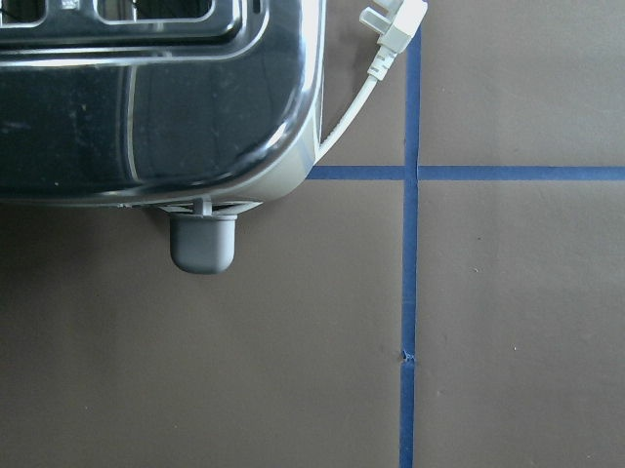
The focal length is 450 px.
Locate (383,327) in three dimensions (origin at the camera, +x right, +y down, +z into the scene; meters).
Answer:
(0.052, 0.067, 0.331)

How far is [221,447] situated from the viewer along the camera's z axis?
0.338m

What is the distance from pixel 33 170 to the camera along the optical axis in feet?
0.470

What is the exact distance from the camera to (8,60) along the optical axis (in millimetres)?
141

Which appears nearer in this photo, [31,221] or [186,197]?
[186,197]

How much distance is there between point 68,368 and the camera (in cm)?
33.6

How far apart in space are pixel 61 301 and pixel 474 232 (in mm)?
306

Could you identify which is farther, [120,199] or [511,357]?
[511,357]

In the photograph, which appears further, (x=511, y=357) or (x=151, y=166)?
(x=511, y=357)

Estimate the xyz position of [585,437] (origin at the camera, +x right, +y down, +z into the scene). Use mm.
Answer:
(202, 149, 333)

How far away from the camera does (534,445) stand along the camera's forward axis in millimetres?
334

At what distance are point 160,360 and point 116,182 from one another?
8.89 inches

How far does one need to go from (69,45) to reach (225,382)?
0.842 feet

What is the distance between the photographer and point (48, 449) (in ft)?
1.111

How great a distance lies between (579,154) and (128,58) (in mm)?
306

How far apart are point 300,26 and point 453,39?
218 millimetres

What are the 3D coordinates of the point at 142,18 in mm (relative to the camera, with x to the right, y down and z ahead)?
(-66, -84, 175)

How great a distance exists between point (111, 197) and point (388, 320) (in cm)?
23.2

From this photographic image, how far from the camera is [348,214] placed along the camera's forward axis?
32.7 cm

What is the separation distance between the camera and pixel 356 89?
1.052 ft

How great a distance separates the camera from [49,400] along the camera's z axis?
0.337 meters
